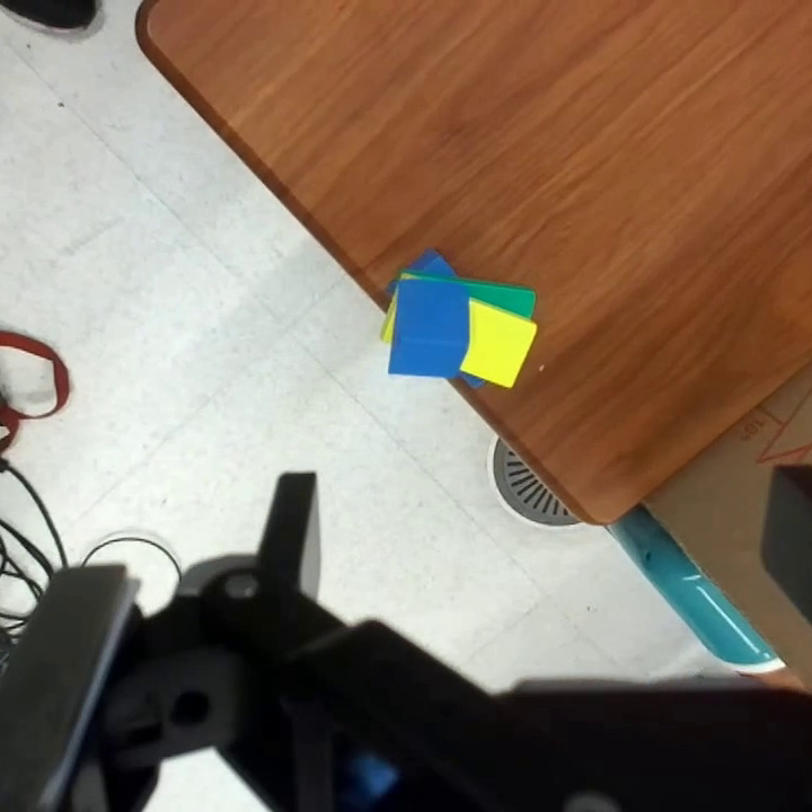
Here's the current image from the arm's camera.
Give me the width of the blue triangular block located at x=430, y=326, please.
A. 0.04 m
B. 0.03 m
B. 0.03 m

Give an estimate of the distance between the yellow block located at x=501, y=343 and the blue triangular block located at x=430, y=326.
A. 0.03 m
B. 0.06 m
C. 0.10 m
A. 0.03 m

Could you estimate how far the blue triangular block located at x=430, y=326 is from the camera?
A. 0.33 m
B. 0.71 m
A. 0.33 m

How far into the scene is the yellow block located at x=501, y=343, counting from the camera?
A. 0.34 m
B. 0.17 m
A. 0.34 m

